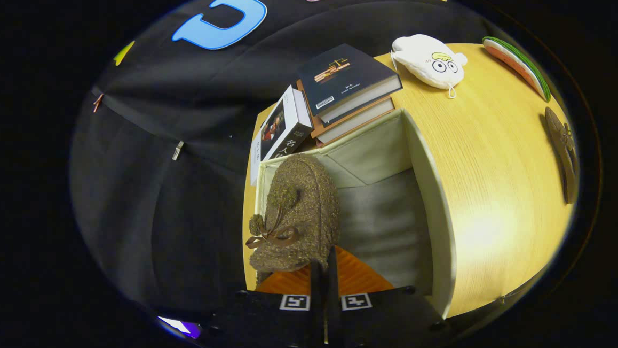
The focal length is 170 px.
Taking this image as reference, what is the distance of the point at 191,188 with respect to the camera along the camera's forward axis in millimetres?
731

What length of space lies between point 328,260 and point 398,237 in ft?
0.603

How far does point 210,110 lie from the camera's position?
0.650 m

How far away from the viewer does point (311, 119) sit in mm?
322

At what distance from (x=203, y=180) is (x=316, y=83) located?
30.65 inches

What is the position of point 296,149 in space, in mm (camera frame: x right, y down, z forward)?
(-27, -59, 370)

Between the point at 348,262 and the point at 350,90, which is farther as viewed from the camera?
the point at 350,90

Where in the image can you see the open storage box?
[437, 219]

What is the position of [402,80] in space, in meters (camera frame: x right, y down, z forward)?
(0.232, -0.280, 0.341)

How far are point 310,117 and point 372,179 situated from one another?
0.577 feet

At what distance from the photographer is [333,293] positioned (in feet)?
0.237

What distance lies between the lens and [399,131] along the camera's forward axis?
0.161 m

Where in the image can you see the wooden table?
(491, 165)

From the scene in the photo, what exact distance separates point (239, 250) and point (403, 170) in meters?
0.856

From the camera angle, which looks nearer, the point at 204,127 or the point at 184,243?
the point at 184,243

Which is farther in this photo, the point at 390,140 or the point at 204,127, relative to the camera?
the point at 204,127

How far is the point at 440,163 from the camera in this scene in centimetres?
24.1

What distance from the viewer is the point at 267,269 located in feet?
0.337

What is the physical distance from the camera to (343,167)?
0.741 feet

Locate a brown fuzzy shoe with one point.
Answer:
[299,214]
